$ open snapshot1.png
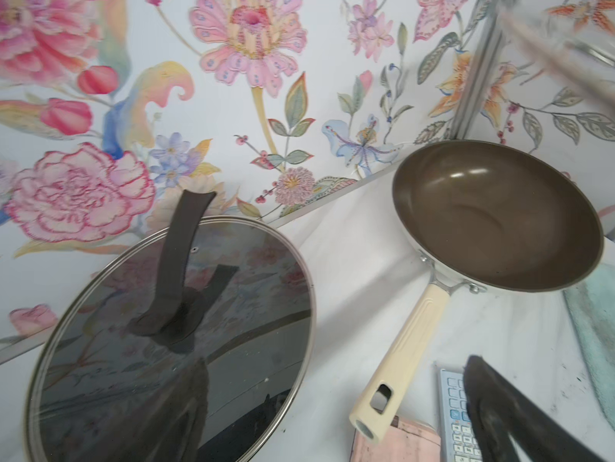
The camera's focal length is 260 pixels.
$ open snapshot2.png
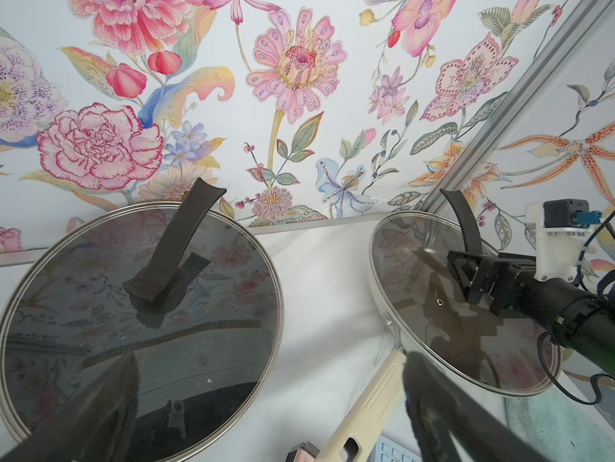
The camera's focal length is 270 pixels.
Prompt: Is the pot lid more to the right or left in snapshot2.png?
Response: Right.

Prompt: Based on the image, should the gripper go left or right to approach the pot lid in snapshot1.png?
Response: Left.

